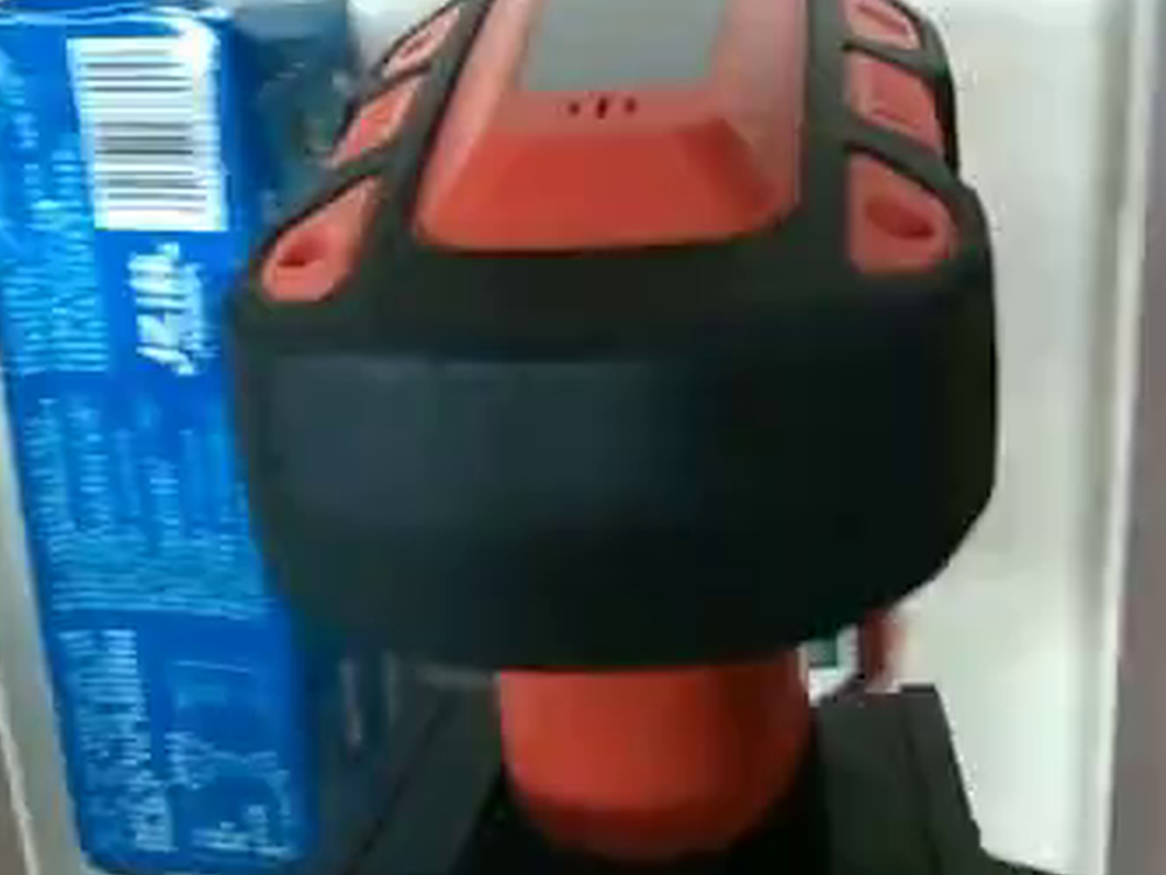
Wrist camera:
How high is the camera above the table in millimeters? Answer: It's 276 mm up.
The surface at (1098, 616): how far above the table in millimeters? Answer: Its height is 0 mm.
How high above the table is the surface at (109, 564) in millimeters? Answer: Its height is 57 mm.
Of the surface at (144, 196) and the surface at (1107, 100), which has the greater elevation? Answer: It's the surface at (144, 196).
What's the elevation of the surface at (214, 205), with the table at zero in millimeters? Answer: Its height is 56 mm.
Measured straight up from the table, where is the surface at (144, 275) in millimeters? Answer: It's 57 mm up.
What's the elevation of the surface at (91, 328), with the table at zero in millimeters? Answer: Its height is 57 mm.
